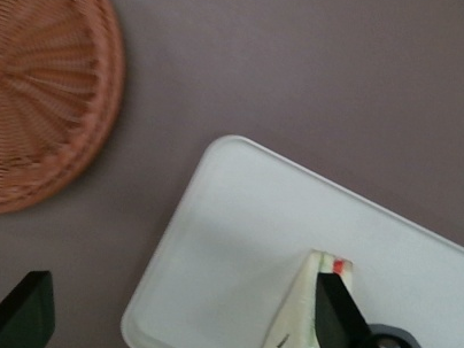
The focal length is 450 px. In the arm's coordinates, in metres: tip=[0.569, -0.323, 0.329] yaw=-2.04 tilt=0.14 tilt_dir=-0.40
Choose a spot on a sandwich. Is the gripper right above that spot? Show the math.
Sandwich: pixel (304, 325)
Spot straight below the gripper: (211, 176)
Gap right in the picture ≈ 0.096 m
Gap up in the picture ≈ -0.156 m
Picture right, in the arm's axes = (cos(yaw), sin(yaw)) = (cos(-2.04), sin(-2.04)) = (-0.452, -0.892)
Picture up, in the arm's axes = (-sin(yaw), cos(yaw)) = (0.892, -0.452)
Move = gap right * picture right + gap up * picture up = 0.096 * (-0.452, -0.892) + (-0.156) * (0.892, -0.452) = (-0.183, -0.015) m
Target = tip + move = (0.569, -0.323) + (-0.183, -0.015) = (0.386, -0.338) m
Distance to move = sqrt((-0.183)^2 + (-0.015)^2) = 0.184 m
Lined up (within 0.02 m)? 0.184 >= 0.02, so no
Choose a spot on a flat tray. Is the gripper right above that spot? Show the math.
Flat tray: pixel (230, 234)
Spot straight below the gripper: (211, 176)
Gap right in the picture ≈ 0.019 m
Gap up in the picture ≈ -0.064 m
Picture right, in the arm's axes = (cos(yaw), sin(yaw)) = (cos(-2.04), sin(-2.04)) = (-0.452, -0.892)
Picture up, in the arm's axes = (-sin(yaw), cos(yaw)) = (0.892, -0.452)
Move = gap right * picture right + gap up * picture up = 0.019 * (-0.452, -0.892) + (-0.064) * (0.892, -0.452) = (-0.066, 0.012) m
Target = tip + move = (0.569, -0.323) + (-0.066, 0.012) = (0.503, -0.311) m
Distance to move = sqrt((-0.066)^2 + 0.012^2) = 0.067 m
Lined up (within 0.02 m)? 0.067 >= 0.02, so no
